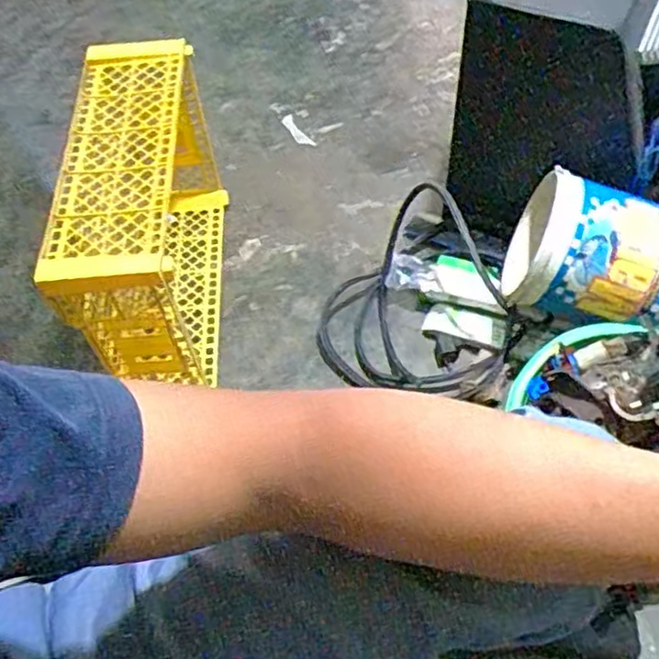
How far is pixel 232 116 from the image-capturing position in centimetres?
130.1

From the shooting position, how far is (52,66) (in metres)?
1.39

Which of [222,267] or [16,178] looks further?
[16,178]

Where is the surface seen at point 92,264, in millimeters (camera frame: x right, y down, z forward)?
(-250, -68, 723)

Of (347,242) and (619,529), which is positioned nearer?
(619,529)

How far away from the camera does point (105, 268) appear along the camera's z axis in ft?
2.37

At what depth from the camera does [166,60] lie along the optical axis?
90.8cm

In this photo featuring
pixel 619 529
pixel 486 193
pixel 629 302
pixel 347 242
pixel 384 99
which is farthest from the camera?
pixel 384 99

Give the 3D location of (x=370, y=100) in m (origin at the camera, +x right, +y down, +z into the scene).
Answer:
(0.078, -0.439, 1.314)

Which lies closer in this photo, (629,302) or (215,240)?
(629,302)

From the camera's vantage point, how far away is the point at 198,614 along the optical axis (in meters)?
0.46

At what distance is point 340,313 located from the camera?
1.05m

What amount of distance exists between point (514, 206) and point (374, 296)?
0.25m

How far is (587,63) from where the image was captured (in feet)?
2.82

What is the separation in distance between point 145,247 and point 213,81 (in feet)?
2.49

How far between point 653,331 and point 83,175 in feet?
2.34

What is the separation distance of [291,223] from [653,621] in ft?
2.53

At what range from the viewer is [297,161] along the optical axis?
1242mm

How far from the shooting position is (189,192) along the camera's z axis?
3.720ft

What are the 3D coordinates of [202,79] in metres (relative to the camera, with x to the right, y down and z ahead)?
(-0.257, -0.506, 1.386)

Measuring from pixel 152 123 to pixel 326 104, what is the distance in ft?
1.78

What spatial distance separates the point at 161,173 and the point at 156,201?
48 millimetres

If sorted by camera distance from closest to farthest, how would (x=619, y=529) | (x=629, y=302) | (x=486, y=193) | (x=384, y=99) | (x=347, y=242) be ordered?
(x=619, y=529) < (x=629, y=302) < (x=486, y=193) < (x=347, y=242) < (x=384, y=99)
